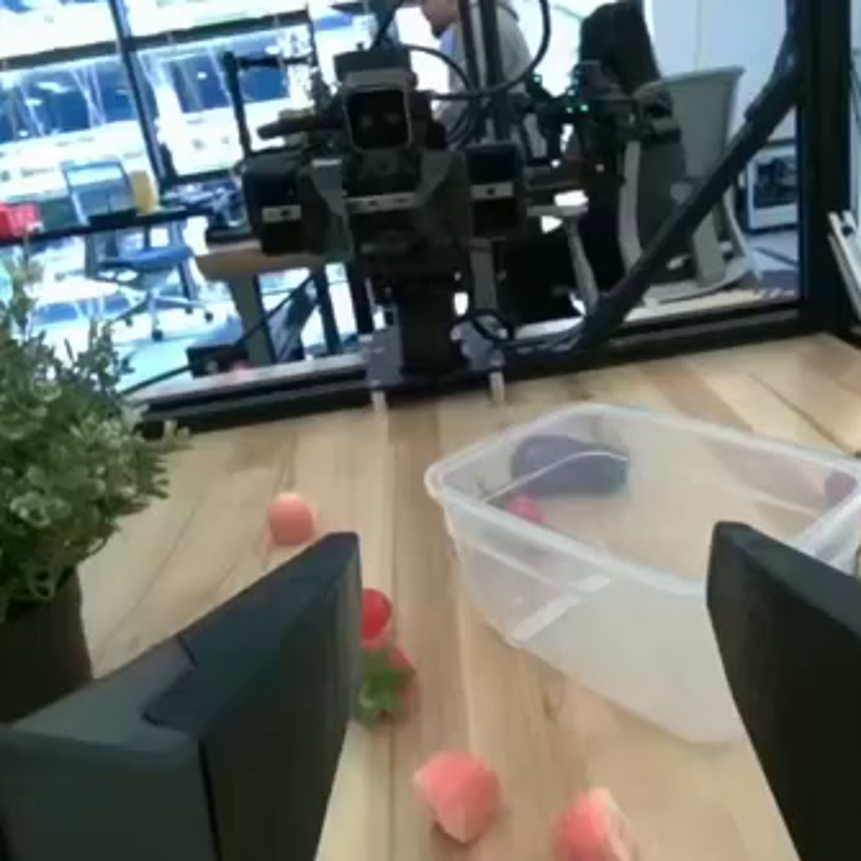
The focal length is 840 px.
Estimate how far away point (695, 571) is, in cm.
41.0
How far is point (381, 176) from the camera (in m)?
0.552
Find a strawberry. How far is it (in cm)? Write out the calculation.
Position in the image: (384, 702)
Edges: (381, 720), (392, 646)
Size in the image = √((392 − 381)² + (720 − 646)²) = 75 px
Actual size ≈ 3.1 cm
Distance from the camera = focal length × actual size ÷ size in the image = 840 × 3.1 ÷ 75 = 34.7 cm
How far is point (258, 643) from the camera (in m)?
0.073
